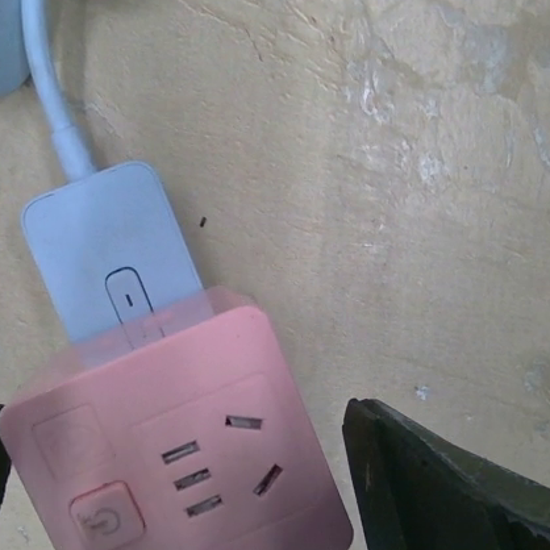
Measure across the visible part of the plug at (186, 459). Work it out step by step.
True span ≈ 5.8 cm
Edge pixels: (43, 523), (304, 408)
Span in pixels = √((304 - 43)² + (523 - 408)²) = 285 px
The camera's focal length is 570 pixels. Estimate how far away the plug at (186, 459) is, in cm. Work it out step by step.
Depth = focal length × true span / span in pixels = 570 × 5.8 / 285 = 11.6 cm
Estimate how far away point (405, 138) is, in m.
0.200
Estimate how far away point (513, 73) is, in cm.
20.2
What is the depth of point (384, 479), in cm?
11.9
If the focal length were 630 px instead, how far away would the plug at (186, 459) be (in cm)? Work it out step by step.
Depth = focal length × true span / span in pixels = 630 × 5.8 / 285 = 12.8 cm
